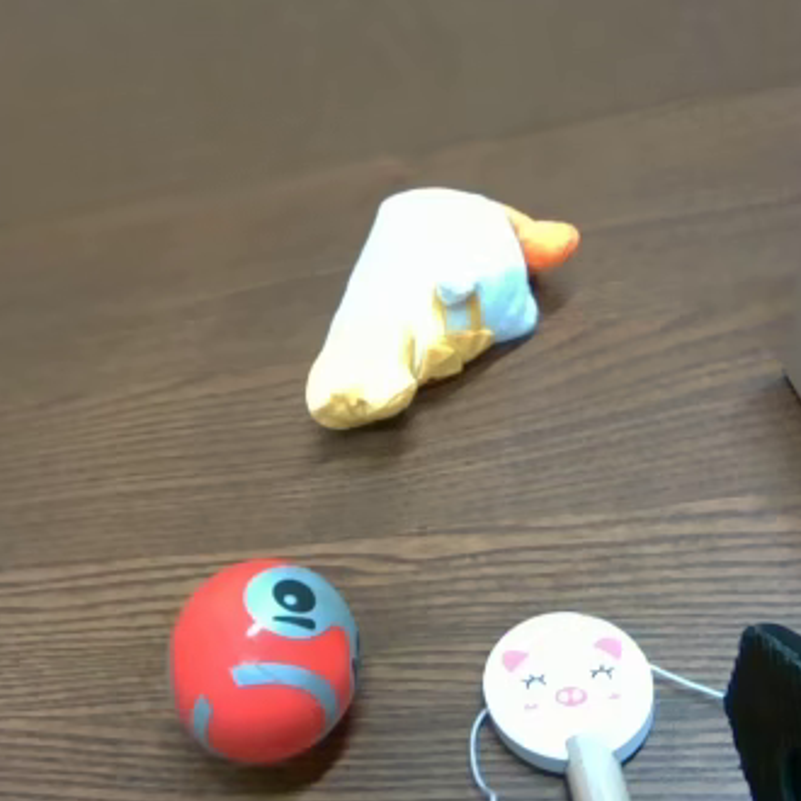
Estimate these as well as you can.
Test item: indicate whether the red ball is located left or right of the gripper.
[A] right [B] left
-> [B] left
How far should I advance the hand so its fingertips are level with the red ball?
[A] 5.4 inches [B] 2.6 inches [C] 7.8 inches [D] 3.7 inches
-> [D] 3.7 inches
